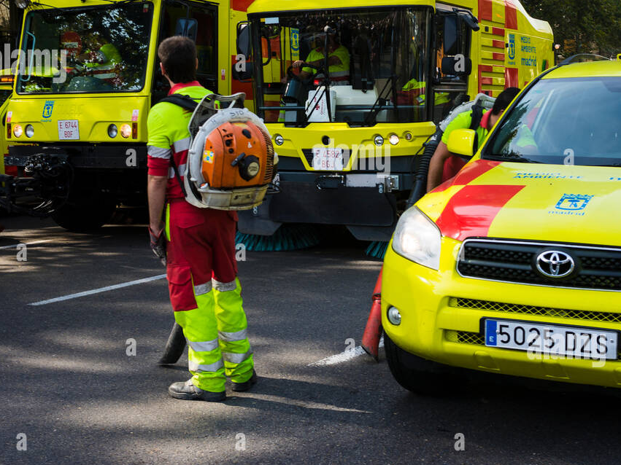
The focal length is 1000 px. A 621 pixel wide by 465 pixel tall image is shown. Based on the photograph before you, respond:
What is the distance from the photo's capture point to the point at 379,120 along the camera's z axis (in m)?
9.94

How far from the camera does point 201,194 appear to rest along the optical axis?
5.06 m

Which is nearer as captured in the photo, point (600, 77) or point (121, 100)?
point (600, 77)

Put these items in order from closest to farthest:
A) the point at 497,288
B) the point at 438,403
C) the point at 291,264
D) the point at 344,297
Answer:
the point at 497,288 → the point at 438,403 → the point at 344,297 → the point at 291,264

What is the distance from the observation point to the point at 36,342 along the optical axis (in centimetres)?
657

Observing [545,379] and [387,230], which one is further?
[387,230]

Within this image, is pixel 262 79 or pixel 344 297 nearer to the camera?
pixel 344 297

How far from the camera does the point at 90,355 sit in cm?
620

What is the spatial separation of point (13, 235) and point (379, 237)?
4820 mm

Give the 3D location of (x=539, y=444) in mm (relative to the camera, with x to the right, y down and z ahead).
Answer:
(1027, 950, 4493)

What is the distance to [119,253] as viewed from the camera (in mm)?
10497

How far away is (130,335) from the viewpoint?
6.70 m

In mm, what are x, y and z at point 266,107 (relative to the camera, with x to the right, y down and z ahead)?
(-469, -1341, 10709)

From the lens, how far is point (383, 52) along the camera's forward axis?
32.9 feet

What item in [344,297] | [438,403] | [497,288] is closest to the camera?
[497,288]

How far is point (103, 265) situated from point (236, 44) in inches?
127

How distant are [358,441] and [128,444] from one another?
3.39 feet

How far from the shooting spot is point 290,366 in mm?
5905

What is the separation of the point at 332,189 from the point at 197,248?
4795mm

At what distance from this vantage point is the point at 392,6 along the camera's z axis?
9.96 metres

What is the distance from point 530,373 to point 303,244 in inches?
258

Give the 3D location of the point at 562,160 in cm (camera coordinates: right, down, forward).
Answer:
(132, -38, 519)

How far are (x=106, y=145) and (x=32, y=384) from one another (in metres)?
5.76
